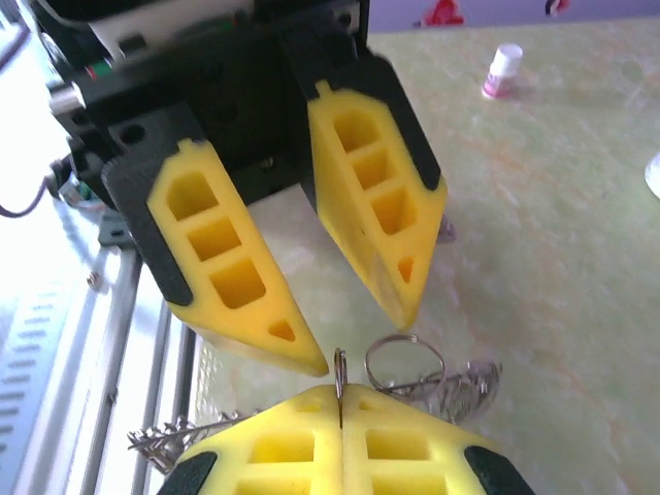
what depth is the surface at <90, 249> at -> About 13.2 in.
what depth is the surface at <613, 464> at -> About 9.6 in.
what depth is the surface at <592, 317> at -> About 11.7 in.
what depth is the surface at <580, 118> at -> About 16.9 in.
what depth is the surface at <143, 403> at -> About 10.5 in.
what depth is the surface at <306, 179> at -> About 5.7 in.
